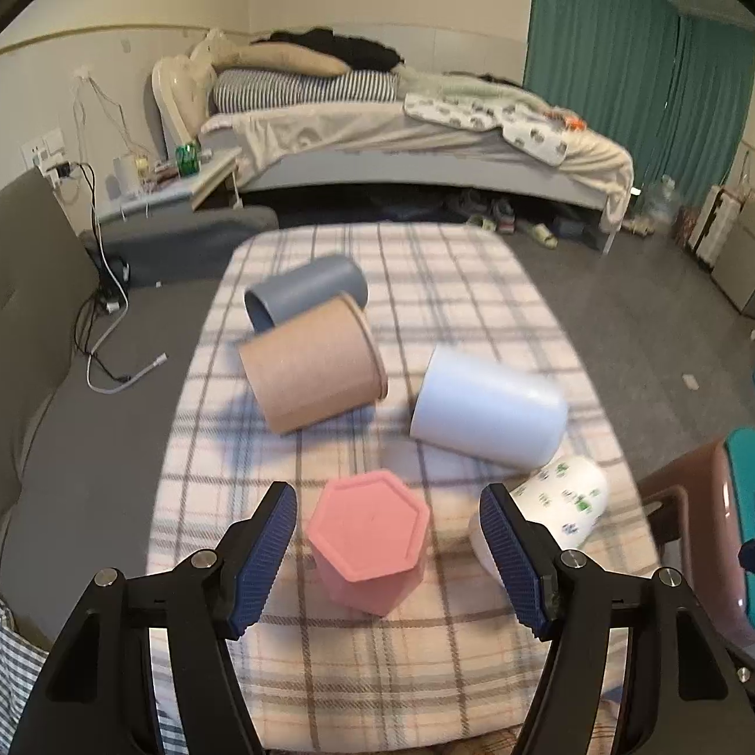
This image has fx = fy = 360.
Is the grey cup at (276, 299) or the plain white cup at (475, 407) the nearer one?
Answer:
plain white cup
Is the pink hexagonal cup at (366, 531) or the checked cloth at (330, 677) the nearer one?
Answer:
pink hexagonal cup
To grasp the tan cup at (314, 368), what opening width is needed in centimetres? Digits only.
Answer:
8.7
